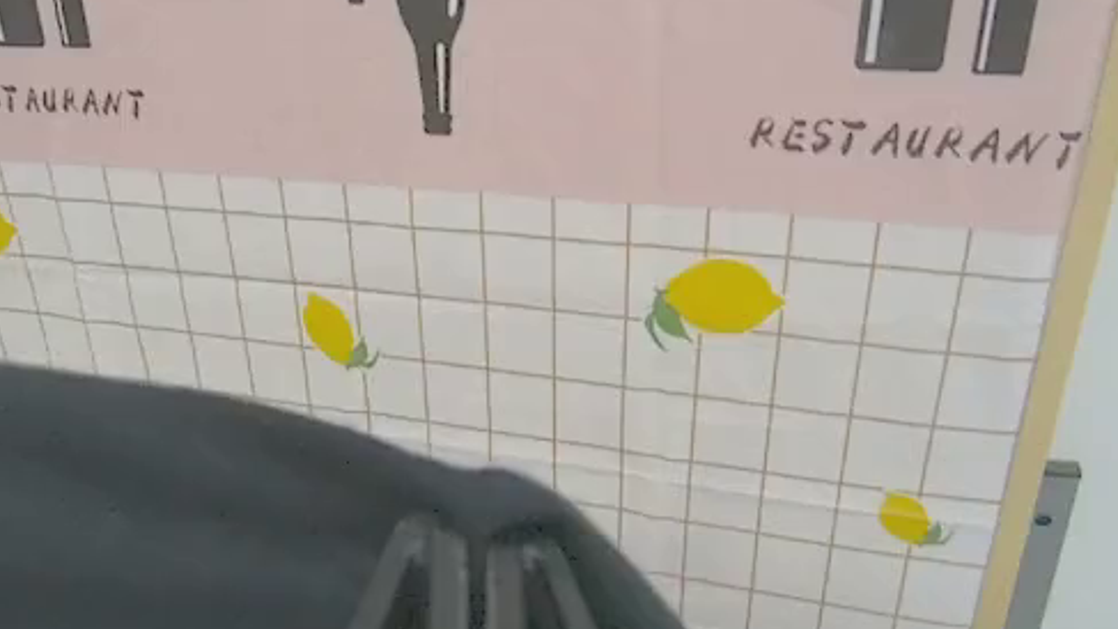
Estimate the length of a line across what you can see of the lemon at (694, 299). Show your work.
Real size ≈ 7.5 cm
Edges: (652, 305), (773, 289)
Size in the image = √((773 − 652)² + (305 − 289)²) = 122 px
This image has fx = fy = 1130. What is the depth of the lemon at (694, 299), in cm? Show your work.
Distance = focal length × real size ÷ size in the image = 1130 × 7.5 ÷ 122 = 69.5 cm
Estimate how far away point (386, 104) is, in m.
0.743
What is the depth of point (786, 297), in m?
0.707
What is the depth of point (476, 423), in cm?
83.8
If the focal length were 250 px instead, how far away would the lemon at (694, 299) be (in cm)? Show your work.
Distance = focal length × real size ÷ size in the image = 250 × 7.5 ÷ 122 = 15.4 cm
